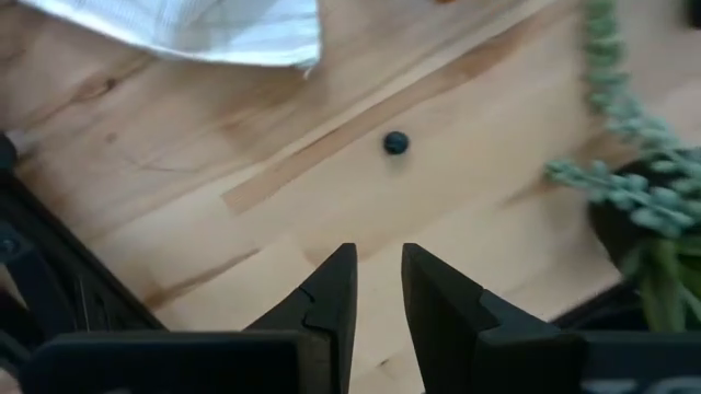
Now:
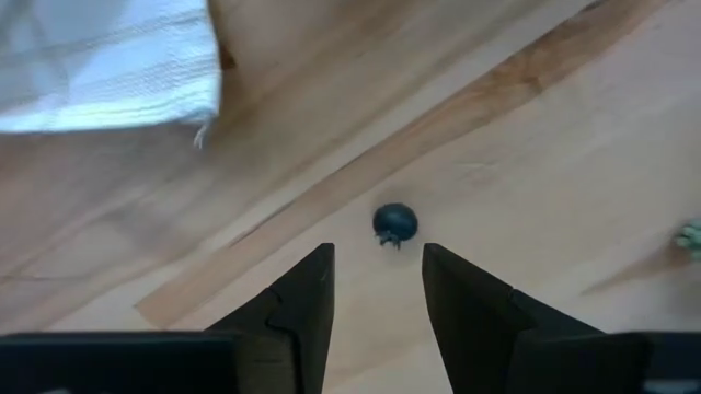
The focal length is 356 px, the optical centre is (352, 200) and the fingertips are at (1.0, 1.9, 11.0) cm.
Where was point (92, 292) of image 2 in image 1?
[198, 182]
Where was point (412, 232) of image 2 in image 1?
[407, 146]
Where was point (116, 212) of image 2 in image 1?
[230, 124]
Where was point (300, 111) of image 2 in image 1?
[351, 73]
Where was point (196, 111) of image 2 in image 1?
[307, 60]
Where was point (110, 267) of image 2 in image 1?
[215, 163]
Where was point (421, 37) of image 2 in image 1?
[414, 41]
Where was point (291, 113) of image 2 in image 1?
[346, 73]
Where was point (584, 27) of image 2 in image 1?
[493, 46]
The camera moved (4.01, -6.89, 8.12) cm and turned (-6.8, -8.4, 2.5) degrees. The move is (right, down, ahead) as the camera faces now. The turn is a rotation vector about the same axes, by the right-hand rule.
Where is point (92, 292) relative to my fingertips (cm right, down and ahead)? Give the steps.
Match in image 1: (198, 182)
Lens distortion: small
Corrected for the turn = (198, 182) rotated by (6.8, 8.4, -2.5) degrees = (254, 147)
Shift in x = 254 − 92 = 162 px
Pixels from centre = 254 − 352 = -98 px
Depth = (focal length × move right − pixels from centre × move ahead) / shift = (356 × 4.01 − (-98) × 8.12) / 162 = (1427.56 − (-795.76)) / 162 = 2223.32 / 162 = 13.7 cm
Right of the camera = (x − centre x) × depth / focal length = (92 − 352) × 13.7 / 356 = -10.0 cm
Down from the camera = (y − centre y) × depth / focal length = (292 − 200) × 13.7 / 356 = 3.5 cm
From the fingertips = (right, down, depth) − fingertips = (-10.0, 3.5, 13.7) − (1.0, 1.9, 11.0) = (-11.0, 1.6, 2.7) cm
Would closing now pinch that exact spot? no
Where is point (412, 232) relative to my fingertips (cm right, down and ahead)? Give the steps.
Match in image 1: (407, 146)
Lens distortion: small
Corrected for the turn = (407, 146) rotated by (6.8, 8.4, -2.5) degrees = (461, 95)
Shift in y = 95 − 232 = -137 px
Pixels from centre = 95 − 200 = -105 px
Depth = (focal length × move down − pixels from centre × move ahead) / shift = (356 × (-6.89) − (-105) × 8.12) / (-137) = (-2452.84 − (-852.6)) / (-137) = -1600.24 / (-137) = 11.7 cm
Right of the camera = (x − centre x) × depth / focal length = (412 − 352) × 11.7 / 356 = 2.0 cm
Down from the camera = (y − centre y) × depth / focal length = (232 − 200) × 11.7 / 356 = 1.1 cm
From the fingertips = (right, down, depth) − fingertips = (2.0, 1.1, 11.7) − (1.0, 1.9, 11.0) = (1.0, -0.8, 0.7) cm
Would closing now pinch that exact spot? maybe
